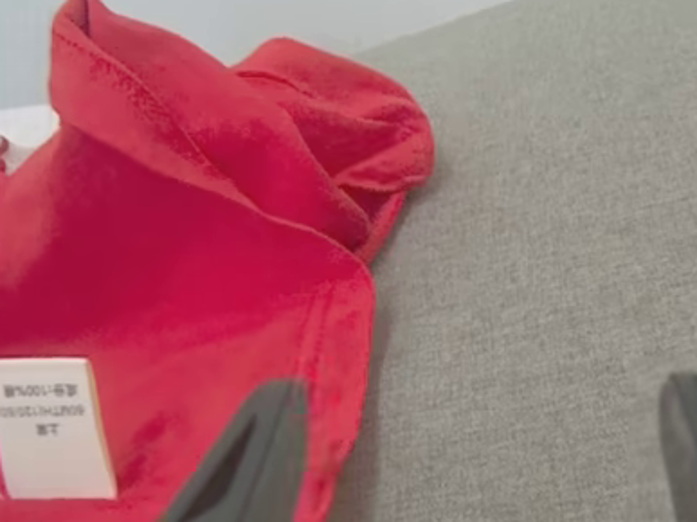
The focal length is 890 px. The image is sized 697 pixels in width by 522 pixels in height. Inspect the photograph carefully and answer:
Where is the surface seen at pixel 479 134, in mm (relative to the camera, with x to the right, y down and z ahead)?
(42, -41, 285)

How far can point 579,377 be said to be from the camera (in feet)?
0.608

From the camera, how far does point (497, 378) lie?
0.194 metres

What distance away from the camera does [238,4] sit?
641 mm

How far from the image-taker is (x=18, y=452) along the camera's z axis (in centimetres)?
19.8

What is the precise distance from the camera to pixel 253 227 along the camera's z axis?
0.734ft

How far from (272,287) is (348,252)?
0.86 inches

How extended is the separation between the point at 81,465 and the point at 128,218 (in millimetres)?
63

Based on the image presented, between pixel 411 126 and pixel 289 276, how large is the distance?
0.061 metres

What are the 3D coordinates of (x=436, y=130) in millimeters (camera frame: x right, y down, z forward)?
(30, -44, 299)

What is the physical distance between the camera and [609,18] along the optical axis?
328 mm

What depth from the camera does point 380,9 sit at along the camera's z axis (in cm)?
62.5

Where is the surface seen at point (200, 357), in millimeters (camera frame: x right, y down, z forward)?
(-37, 25, 231)

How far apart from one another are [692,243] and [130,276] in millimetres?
141

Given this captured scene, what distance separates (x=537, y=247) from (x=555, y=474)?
0.070m

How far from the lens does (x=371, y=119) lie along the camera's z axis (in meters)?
0.254

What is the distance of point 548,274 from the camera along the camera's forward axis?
8.39 inches

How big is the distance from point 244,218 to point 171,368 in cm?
4.2
